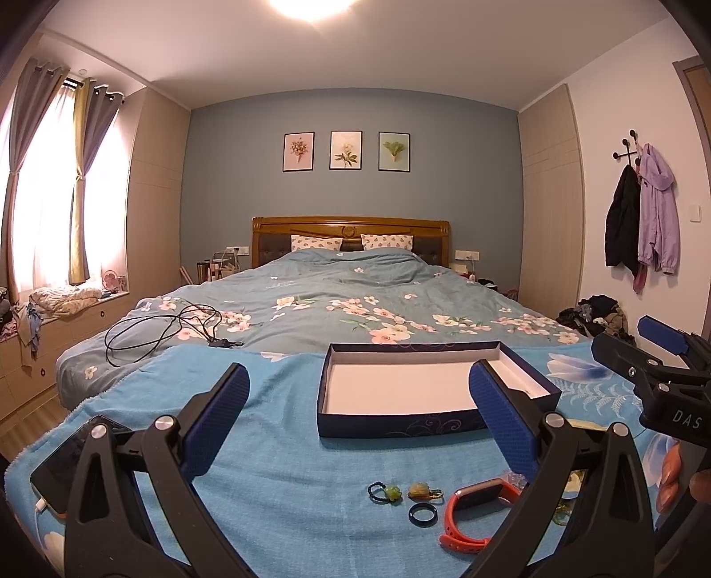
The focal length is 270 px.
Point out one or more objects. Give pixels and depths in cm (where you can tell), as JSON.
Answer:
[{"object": "dark ring", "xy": [422, 514]}, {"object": "blue blanket", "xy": [276, 444], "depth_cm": 23.2}, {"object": "orange band", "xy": [470, 511]}, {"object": "open box", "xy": [426, 387], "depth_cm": 35.5}]

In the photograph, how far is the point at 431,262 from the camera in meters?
2.389

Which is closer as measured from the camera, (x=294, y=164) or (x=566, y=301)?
(x=566, y=301)

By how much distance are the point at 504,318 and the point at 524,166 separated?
7.303 feet

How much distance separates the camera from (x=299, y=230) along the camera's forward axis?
7.813 ft

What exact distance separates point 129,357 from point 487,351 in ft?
2.823

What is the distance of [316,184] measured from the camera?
240.5cm

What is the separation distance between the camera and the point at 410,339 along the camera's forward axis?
0.685m

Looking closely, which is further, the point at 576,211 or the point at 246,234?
the point at 246,234

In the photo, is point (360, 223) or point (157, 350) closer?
point (157, 350)

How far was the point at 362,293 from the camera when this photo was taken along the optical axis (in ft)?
3.782

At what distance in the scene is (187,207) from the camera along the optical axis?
2.441m

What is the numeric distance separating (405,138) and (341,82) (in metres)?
0.868

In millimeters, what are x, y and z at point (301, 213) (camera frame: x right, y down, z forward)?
(-537, -680, 2453)

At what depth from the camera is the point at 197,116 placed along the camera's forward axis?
2248 millimetres

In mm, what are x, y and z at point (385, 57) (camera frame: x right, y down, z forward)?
(224, -1892, 1658)

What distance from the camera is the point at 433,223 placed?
239.8 cm

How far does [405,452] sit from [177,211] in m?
3.089
